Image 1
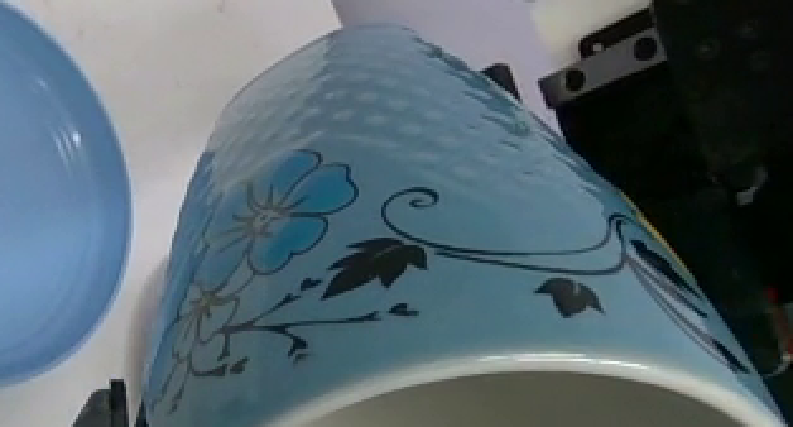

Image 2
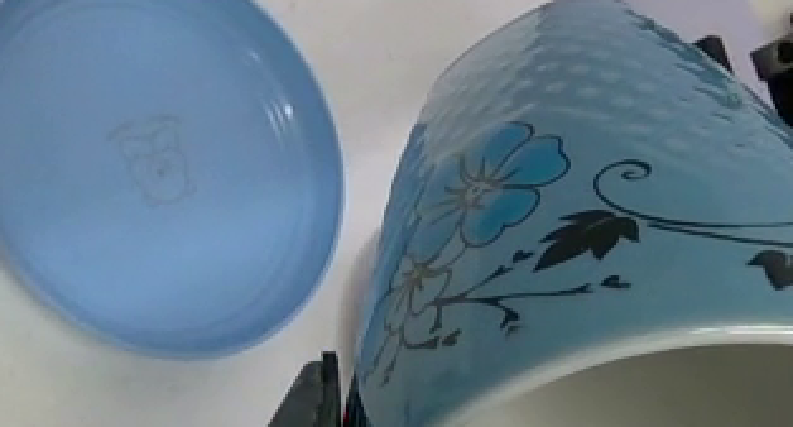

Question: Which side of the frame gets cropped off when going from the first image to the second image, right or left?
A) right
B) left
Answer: A

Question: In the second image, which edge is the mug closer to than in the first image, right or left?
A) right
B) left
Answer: A

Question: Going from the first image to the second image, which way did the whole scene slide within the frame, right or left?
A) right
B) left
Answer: A

